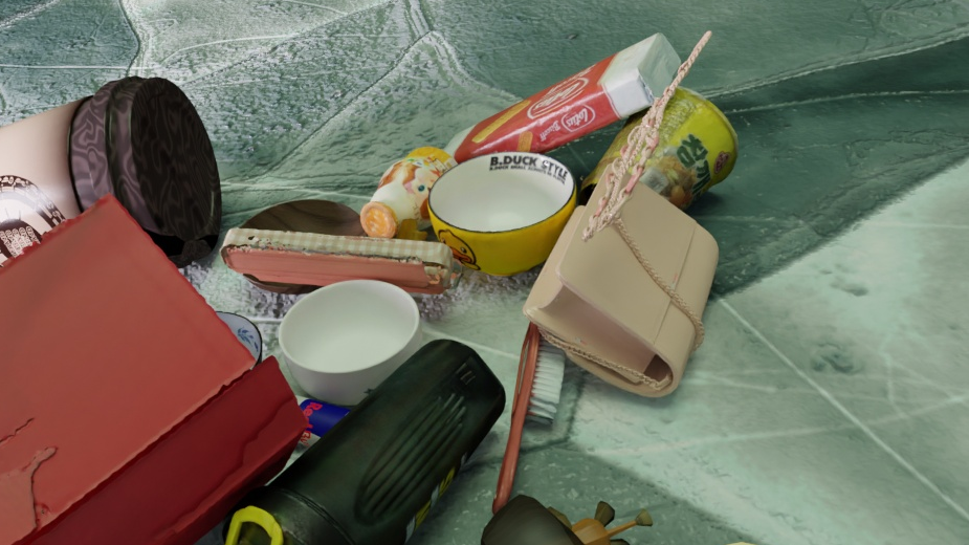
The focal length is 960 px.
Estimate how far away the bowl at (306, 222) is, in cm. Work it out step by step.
Opposite edges: (240, 226), (361, 226)
True size: about 10.5 cm
Size in pixels = 361 - 240 = 121 px
Depth = focal length * true size / size in pixels = 960 * 10.5 / 121 = 83.3 cm
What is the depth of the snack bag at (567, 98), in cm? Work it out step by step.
Opposite edges: (455, 161), (676, 51)
True size: about 21.3 cm
Size in pixels = sqrt((676 - 455)^2 + (161 - 51)^2) = 247 px
Depth = focal length * true size / size in pixels = 960 * 21.3 / 247 = 82.8 cm
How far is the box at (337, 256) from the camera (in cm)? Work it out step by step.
Opposite edges: (220, 252), (454, 269)
True size: about 18.4 cm
Size in pixels = sqrt((454 - 220)^2 + (269 - 252)^2) = 235 px
Depth = focal length * true size / size in pixels = 960 * 18.4 / 235 = 75.2 cm
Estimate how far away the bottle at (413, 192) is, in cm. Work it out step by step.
Opposite edges: (434, 147), (375, 237)
True size: about 9.4 cm
Size in pixels = sqrt((434 - 375)^2 + (237 - 147)^2) = 108 px
Depth = focal length * true size / size in pixels = 960 * 9.4 / 108 = 83.6 cm
